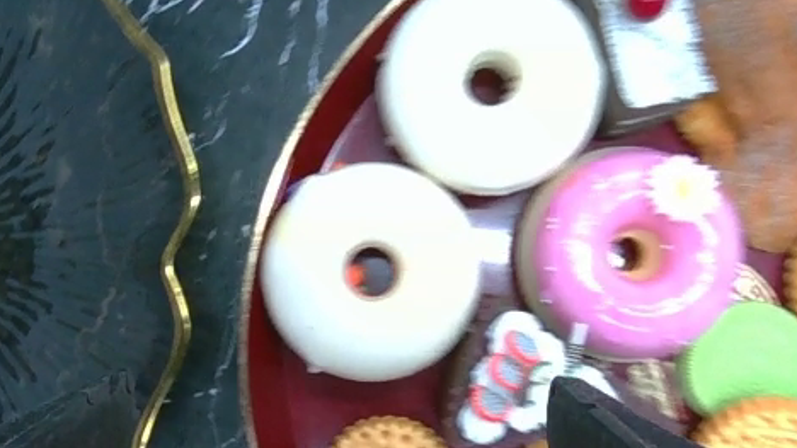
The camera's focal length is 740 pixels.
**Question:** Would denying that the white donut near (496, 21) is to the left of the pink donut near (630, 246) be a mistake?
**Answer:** yes

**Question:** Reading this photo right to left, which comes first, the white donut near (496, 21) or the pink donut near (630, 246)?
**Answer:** the pink donut

